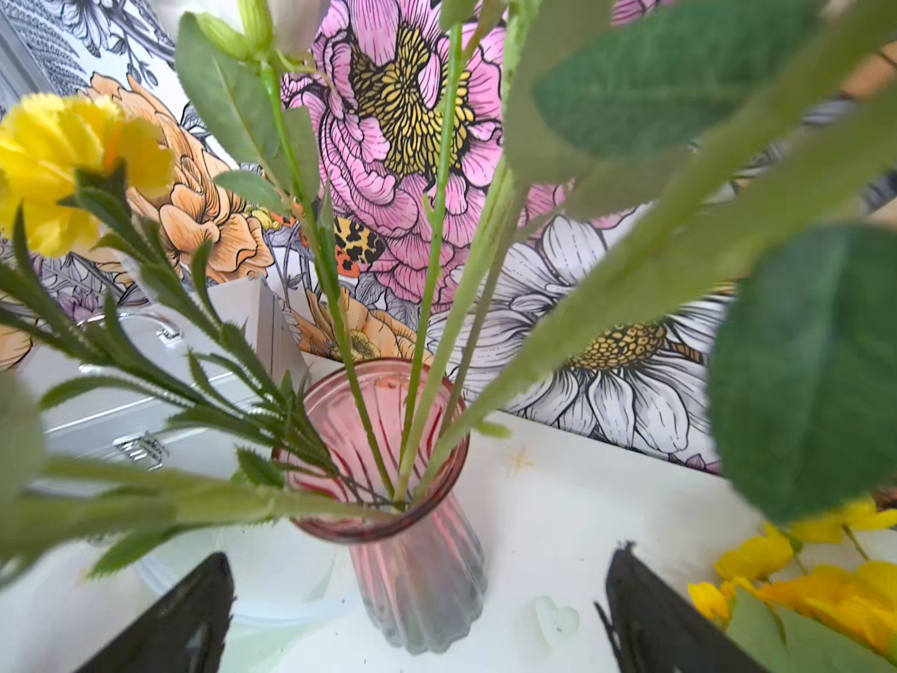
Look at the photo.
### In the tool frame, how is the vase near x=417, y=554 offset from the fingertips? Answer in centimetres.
It's 0.1 centimetres to the left, 10.4 centimetres down and 8.1 centimetres forward.

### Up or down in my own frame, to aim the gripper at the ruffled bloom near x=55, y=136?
Move up.

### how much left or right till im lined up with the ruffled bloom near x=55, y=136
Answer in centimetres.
Just about 13.3 centimetres to the left.

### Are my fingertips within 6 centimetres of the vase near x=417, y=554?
no

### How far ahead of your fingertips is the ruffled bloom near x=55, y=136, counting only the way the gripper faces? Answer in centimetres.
The ruffled bloom near x=55, y=136 is 9.2 centimetres ahead.

